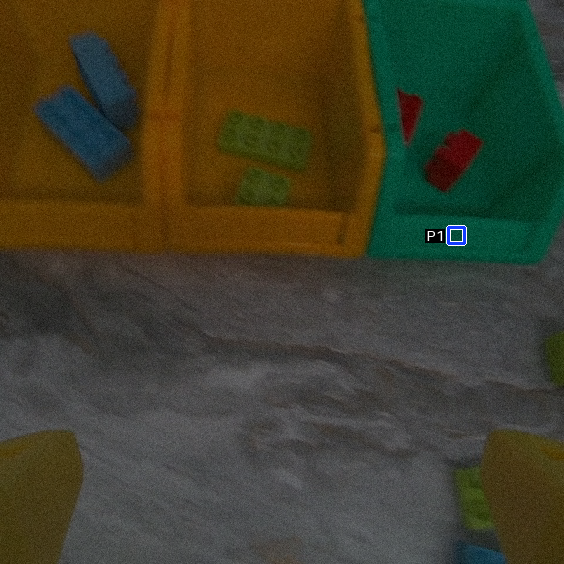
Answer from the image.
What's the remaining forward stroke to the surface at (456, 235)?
20.3 cm
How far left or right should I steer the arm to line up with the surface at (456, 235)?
11.0 cm right
